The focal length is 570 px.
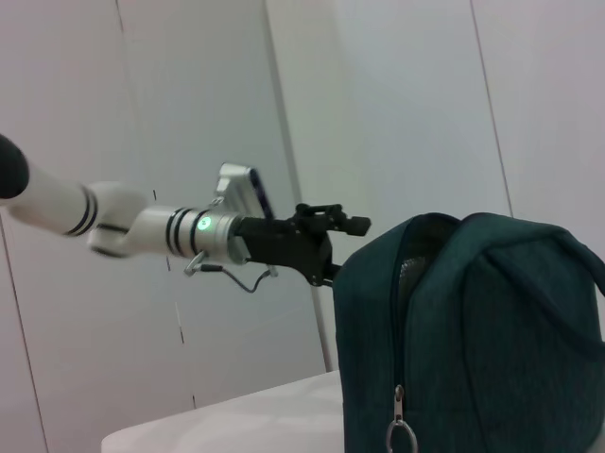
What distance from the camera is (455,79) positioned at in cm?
76.9

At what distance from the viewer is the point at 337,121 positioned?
1.088 m

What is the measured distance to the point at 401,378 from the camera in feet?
1.132

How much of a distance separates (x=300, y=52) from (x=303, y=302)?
62.3 cm

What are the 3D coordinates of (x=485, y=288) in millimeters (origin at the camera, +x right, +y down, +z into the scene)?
(103, 35, 337)

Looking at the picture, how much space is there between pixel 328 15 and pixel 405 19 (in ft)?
0.802

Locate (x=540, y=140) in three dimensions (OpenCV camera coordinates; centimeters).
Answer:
(26.6, -10.2, 66.4)

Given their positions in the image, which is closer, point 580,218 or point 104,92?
point 580,218

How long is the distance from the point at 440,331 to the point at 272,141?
1124 mm

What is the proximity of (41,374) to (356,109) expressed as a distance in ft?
3.191

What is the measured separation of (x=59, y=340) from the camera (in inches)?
54.11

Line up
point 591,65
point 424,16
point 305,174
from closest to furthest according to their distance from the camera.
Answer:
point 591,65 → point 424,16 → point 305,174

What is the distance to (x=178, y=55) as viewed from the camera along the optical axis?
4.577ft

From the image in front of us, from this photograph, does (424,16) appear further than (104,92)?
No

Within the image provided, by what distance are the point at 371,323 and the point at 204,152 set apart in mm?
1110

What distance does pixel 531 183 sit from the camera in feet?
2.269

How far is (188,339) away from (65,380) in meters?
0.297

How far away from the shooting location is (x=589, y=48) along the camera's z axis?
584 millimetres

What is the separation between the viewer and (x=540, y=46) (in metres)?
0.637

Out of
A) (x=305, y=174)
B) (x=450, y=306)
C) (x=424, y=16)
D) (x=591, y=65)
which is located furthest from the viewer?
(x=305, y=174)

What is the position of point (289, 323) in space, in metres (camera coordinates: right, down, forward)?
(-0.049, 0.245, 1.469)

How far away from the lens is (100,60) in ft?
4.511

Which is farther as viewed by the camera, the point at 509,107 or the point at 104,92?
the point at 104,92
